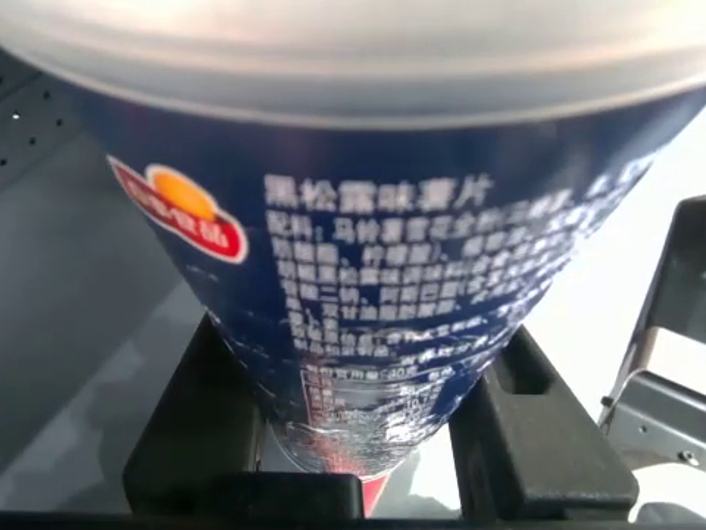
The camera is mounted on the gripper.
**Question:** Tell me how far into the scene point (649, 479) sits, measured from the camera. [cm] Leave out the unit.
**Answer:** 37.0

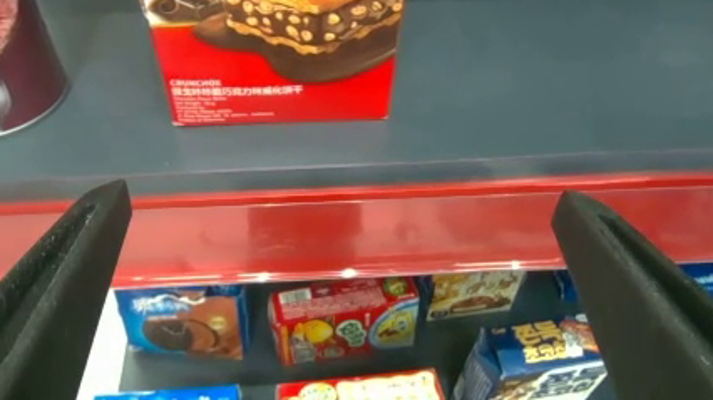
**Question:** Tell me how far into the scene point (579, 151) sits, measured from the camera. [cm] Leave out the unit.
**Answer:** 24.3

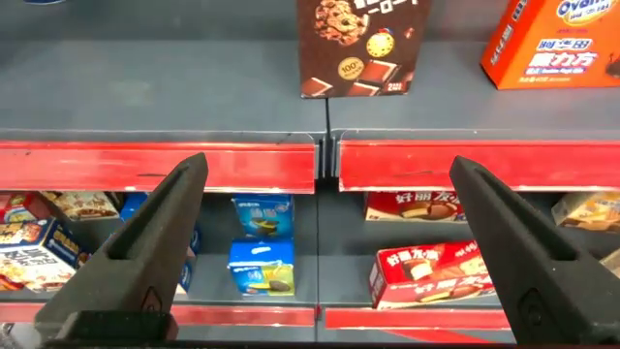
**Question:** Tell me how far into the scene point (595, 232) sits, measured from the camera. [cm] Leave out the unit.
**Answer:** 62.1

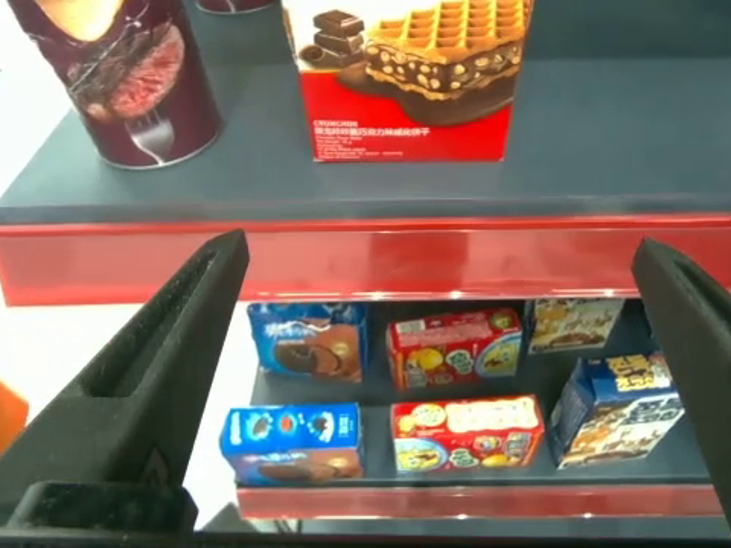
**Question:** Tell me how far into the scene point (515, 122) sits, measured from the camera. [cm] Leave out the unit.
**Answer:** 26.9

